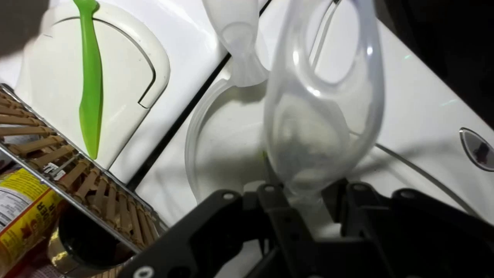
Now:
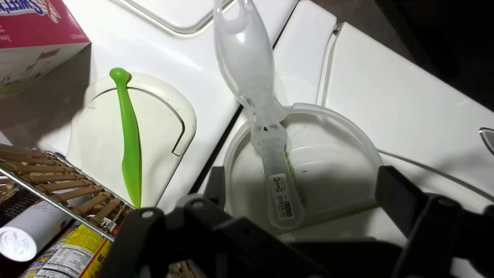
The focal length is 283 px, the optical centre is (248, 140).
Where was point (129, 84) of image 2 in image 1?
[95, 14]
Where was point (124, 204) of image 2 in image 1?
[78, 153]
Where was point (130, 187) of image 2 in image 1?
[86, 136]
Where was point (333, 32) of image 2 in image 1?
[333, 1]
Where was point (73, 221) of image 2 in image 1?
[14, 163]
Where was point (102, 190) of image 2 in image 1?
[54, 133]
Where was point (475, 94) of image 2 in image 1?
hidden
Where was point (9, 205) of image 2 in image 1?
out of view
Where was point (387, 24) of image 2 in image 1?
[386, 16]
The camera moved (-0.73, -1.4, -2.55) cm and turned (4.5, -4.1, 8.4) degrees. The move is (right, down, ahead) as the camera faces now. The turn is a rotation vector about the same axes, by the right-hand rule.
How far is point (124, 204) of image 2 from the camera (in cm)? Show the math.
In image 1: (78, 153)
Lens distortion: small
Without the rotation = (78, 153) rotated by (-4.5, 4.1, -8.4) degrees = (108, 197)
Parallax in x = 108 − 124 = -16 px
Pixels from centre = 108 − 248 = -140 px
Depth = (focal length × move right − pixels from centre × move ahead) ÷ parallax = (283 × (-0.73) − (-140) × (-2.55)) ÷ (-16) = (-206.59 − 357) ÷ (-16) = -563.59 ÷ (-16) = 35.2 cm
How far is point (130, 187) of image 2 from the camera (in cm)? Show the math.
In image 1: (86, 136)
Lens distortion: small
Without the rotation = (86, 136) rotated by (-4.5, 4.1, -8.4) degrees = (114, 179)
Parallax in x = 114 − 130 = -16 px
Pixels from centre = 114 − 248 = -134 px
Depth = (focal length × move right − pixels from centre × move ahead) ÷ parallax = (283 × (-0.73) − (-134) × (-2.55)) ÷ (-16) = (-206.59 − 341.7) ÷ (-16) = -548.29 ÷ (-16) = 34.3 cm
